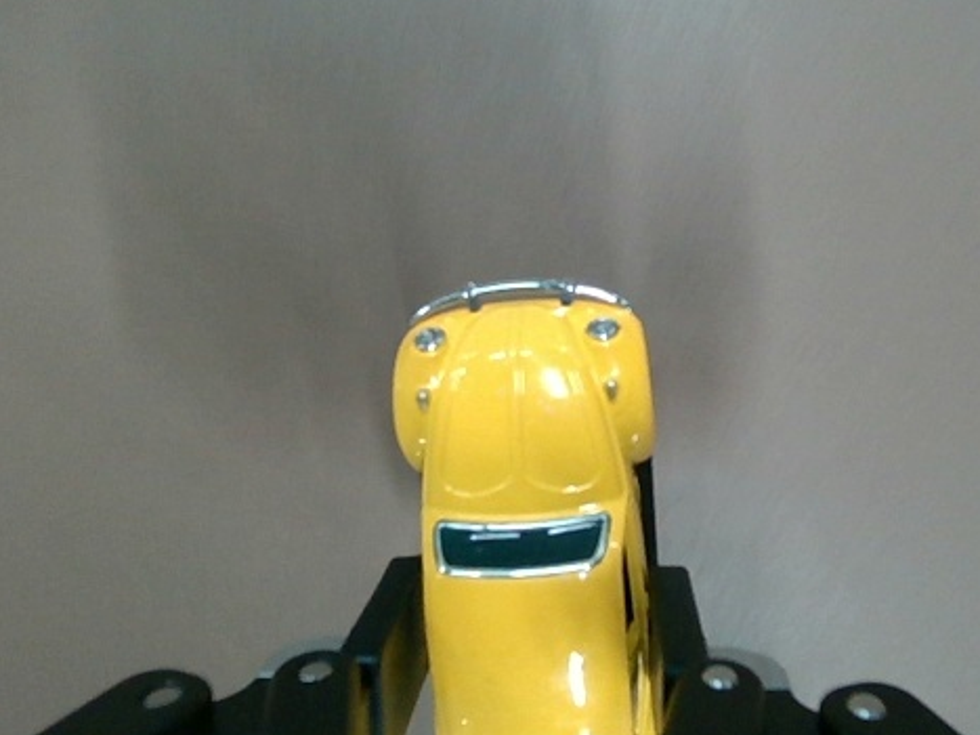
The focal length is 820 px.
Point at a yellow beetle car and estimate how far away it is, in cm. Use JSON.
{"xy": [521, 383], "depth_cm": 13.7}
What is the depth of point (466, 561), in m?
0.14
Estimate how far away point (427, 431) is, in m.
0.14
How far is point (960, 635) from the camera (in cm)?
19.6
